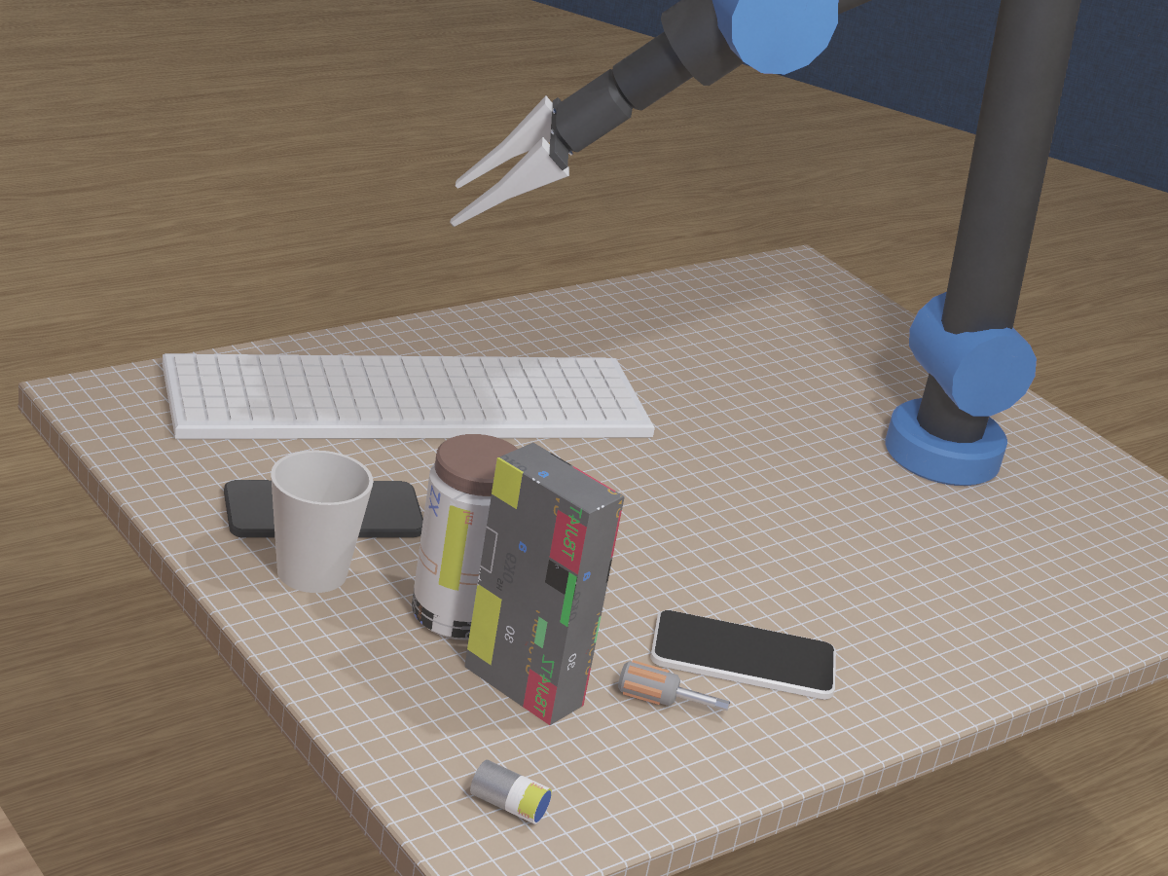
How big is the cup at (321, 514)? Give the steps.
Physical size: about 11.0 cm
Opposite edges: (321, 451), (321, 592)
Size in the image = 592 - 451 = 141 px
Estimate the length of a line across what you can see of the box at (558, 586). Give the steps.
Physical size: about 9.6 cm
Opposite edges: (479, 571), (605, 596)
Size in the image = sqrt((605 - 479)^2 + (596 - 571)^2) = 128 px
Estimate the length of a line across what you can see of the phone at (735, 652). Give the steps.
Physical size: about 14.3 cm
Opposite edges: (654, 636), (834, 672)
Size in the image = sqrt((834 - 654)^2 + (672 - 636)^2) = 184 px
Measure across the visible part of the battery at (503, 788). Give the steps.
Physical size: about 5.3 cm
Opposite edges: (475, 775), (546, 808)
Size in the image = sqrt((546 - 475)^2 + (808 - 775)^2) = 78 px
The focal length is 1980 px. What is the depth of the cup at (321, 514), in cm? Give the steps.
Distance from the camera = focal length * physical size / size in the image = 1980 * 11.0 / 141 = 154.5 cm
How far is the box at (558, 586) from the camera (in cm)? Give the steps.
Distance from the camera = focal length * physical size / size in the image = 1980 * 9.6 / 128 = 148.5 cm
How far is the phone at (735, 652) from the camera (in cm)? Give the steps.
Distance from the camera = focal length * physical size / size in the image = 1980 * 14.3 / 184 = 153.9 cm
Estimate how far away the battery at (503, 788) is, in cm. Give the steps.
Distance from the camera = focal length * physical size / size in the image = 1980 * 5.3 / 78 = 134.5 cm
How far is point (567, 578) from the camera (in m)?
1.386
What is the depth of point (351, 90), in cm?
416.4
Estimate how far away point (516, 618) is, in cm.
143.5
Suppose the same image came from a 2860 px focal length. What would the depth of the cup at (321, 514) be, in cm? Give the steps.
Distance from the camera = focal length * physical size / size in the image = 2860 * 11.0 / 141 = 223.1 cm
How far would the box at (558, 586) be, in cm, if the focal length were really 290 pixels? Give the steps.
Distance from the camera = focal length * physical size / size in the image = 290 * 9.6 / 128 = 21.8 cm
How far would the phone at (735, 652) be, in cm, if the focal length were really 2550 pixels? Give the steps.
Distance from the camera = focal length * physical size / size in the image = 2550 * 14.3 / 184 = 198.2 cm
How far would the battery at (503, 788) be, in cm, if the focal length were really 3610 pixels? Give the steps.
Distance from the camera = focal length * physical size / size in the image = 3610 * 5.3 / 78 = 245.3 cm
